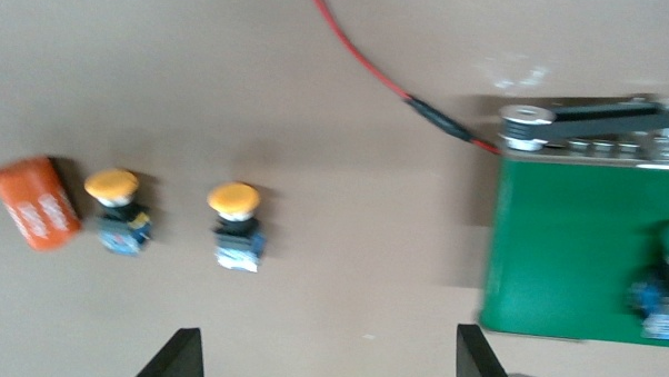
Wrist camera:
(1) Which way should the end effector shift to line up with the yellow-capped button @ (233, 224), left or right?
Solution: In the photo, the yellow-capped button @ (233, 224) is found to the left of the gripper.
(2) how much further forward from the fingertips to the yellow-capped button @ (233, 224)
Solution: Along the gripper's pointing direction, the yellow-capped button @ (233, 224) lies ahead of the fingertips by 0.212 meters.
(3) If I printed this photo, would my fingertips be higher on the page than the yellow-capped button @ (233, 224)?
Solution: No.
